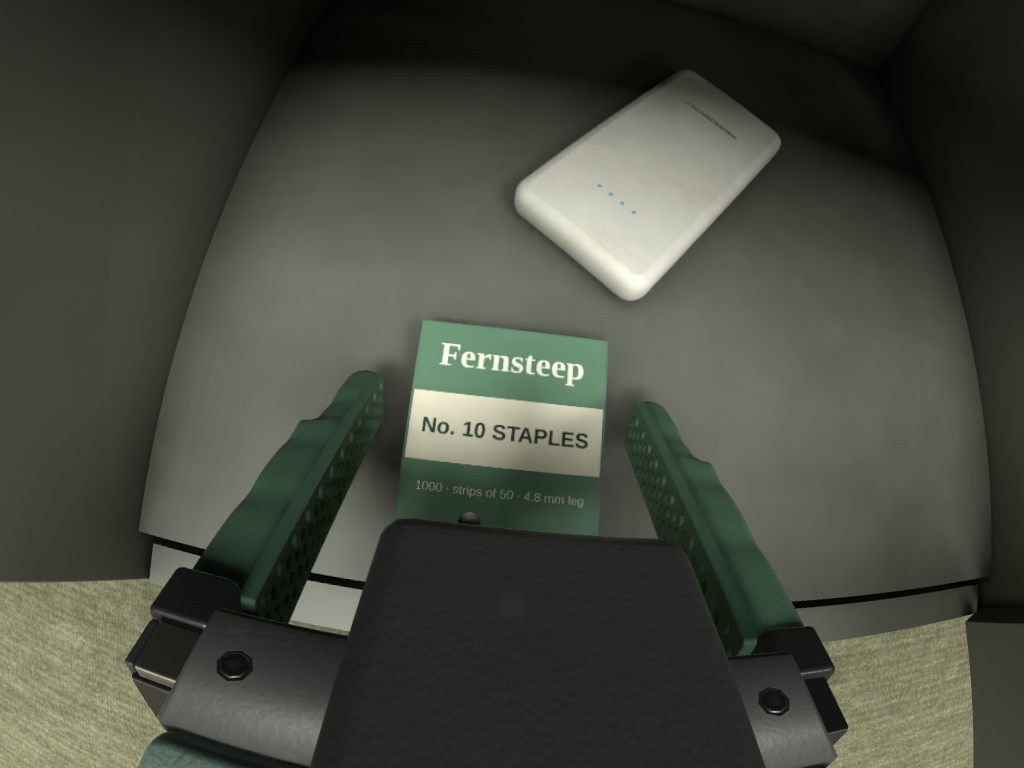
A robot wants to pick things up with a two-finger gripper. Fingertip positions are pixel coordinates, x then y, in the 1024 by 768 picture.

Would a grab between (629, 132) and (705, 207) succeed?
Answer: No

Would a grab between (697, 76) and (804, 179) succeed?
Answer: No

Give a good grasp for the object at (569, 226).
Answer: [[588, 118], [736, 233]]

